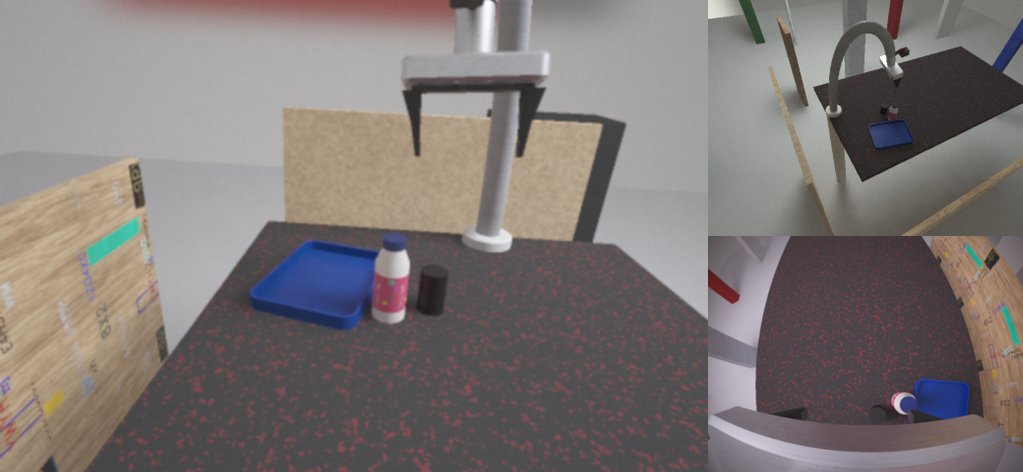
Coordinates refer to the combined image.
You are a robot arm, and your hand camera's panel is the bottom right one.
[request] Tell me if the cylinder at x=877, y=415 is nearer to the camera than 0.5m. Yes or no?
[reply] Yes.
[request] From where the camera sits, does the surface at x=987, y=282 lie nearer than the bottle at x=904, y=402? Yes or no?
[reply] No.
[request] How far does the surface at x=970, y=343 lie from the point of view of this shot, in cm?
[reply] It's 35.9cm away.
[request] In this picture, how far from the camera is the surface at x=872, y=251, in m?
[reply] Maybe 0.484m.
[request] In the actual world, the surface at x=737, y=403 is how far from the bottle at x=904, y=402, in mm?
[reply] It comes to 2152mm.
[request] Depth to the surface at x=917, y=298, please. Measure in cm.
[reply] The depth is 41.0cm.
